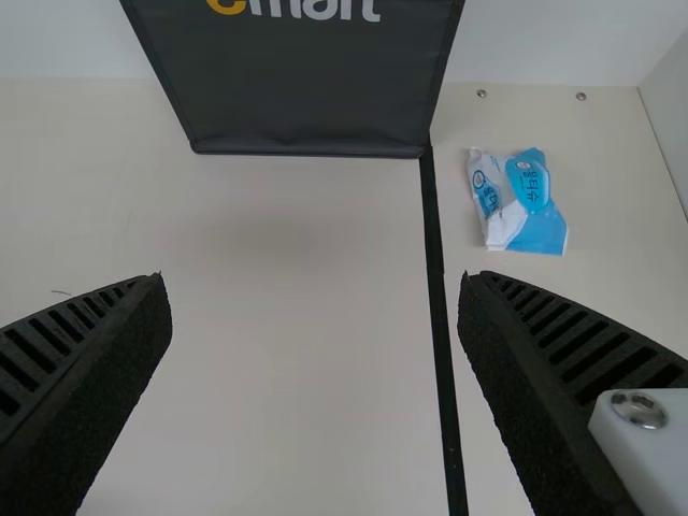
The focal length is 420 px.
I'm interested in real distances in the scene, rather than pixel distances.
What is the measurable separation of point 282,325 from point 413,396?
0.15 meters

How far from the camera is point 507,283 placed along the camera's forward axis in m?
0.10

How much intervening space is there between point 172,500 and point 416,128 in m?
0.46

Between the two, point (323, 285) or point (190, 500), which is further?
point (323, 285)

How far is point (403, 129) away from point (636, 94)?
1.205ft

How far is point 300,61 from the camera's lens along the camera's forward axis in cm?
41.7

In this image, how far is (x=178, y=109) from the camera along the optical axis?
1.565 ft

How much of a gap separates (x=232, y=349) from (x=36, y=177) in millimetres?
344

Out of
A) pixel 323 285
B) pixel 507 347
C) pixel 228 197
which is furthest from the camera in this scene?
pixel 228 197

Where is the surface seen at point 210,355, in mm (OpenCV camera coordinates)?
(-138, 100, 431)

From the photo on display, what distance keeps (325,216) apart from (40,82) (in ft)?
1.51

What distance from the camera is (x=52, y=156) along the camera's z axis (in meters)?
0.54

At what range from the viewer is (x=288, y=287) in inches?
18.23

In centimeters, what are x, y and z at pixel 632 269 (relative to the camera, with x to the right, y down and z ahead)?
(32.9, 1.3, 47.8)

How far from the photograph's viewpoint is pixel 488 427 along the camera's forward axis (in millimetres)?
404

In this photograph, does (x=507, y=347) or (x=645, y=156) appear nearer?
(x=507, y=347)

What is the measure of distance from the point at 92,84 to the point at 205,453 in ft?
1.71

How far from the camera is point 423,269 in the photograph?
0.47 meters

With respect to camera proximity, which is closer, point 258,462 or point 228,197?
point 258,462

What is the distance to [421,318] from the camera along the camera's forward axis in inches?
17.71

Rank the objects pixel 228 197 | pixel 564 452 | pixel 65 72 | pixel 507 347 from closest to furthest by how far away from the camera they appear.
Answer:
pixel 564 452 < pixel 507 347 < pixel 228 197 < pixel 65 72

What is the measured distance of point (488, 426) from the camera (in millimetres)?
405

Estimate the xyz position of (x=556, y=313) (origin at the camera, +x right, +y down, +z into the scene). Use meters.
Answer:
(0.045, 0.012, 0.090)
